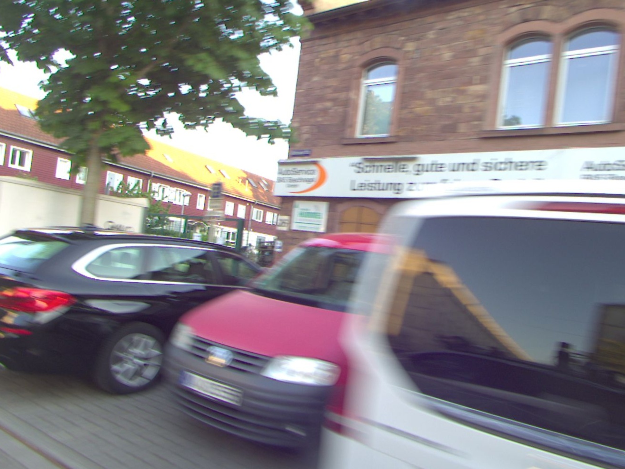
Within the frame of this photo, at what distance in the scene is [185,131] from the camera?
31.7ft

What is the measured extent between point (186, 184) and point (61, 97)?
31211mm

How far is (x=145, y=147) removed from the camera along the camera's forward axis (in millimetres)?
7144

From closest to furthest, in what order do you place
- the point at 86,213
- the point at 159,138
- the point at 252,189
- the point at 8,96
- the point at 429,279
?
the point at 429,279 → the point at 86,213 → the point at 159,138 → the point at 8,96 → the point at 252,189

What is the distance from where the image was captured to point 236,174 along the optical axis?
4790 centimetres

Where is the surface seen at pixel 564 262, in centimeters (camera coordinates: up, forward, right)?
(-9, 148, 84)

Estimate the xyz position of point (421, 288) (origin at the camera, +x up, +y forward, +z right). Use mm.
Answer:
(-193, 1715, 410)

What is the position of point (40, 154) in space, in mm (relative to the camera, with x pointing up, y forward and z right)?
(4588, 30310, -16361)

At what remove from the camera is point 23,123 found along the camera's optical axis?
100.0ft

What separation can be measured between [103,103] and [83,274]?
353 centimetres

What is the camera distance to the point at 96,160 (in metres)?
7.47

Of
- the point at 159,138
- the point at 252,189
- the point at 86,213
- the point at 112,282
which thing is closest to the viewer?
the point at 112,282

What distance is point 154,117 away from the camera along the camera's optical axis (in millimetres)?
8069

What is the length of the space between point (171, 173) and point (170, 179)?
0.89 meters

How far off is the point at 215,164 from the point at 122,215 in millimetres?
37879

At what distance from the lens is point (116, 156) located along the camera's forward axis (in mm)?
7624

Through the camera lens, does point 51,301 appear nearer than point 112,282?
Yes

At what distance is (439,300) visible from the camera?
1655 millimetres

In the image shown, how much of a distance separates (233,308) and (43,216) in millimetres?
5918

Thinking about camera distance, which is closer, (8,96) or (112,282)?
(112,282)

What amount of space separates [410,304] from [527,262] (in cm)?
44

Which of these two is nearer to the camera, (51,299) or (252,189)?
(51,299)

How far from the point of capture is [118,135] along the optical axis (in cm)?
726
